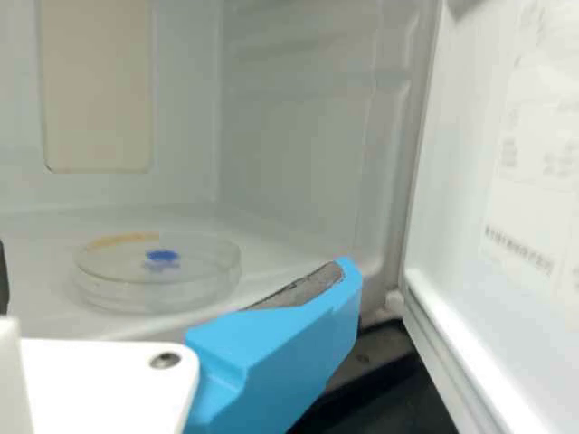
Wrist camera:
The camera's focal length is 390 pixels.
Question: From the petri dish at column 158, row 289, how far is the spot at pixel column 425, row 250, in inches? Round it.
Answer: 6in

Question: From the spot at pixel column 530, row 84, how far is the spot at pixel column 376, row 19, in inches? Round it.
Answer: 7in

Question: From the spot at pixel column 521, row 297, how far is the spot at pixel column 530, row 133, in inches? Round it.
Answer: 2in

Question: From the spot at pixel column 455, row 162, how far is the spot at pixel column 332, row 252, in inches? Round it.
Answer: 6in

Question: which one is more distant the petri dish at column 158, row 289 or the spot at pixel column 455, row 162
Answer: the petri dish at column 158, row 289

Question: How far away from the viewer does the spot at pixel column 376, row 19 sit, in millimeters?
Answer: 285mm

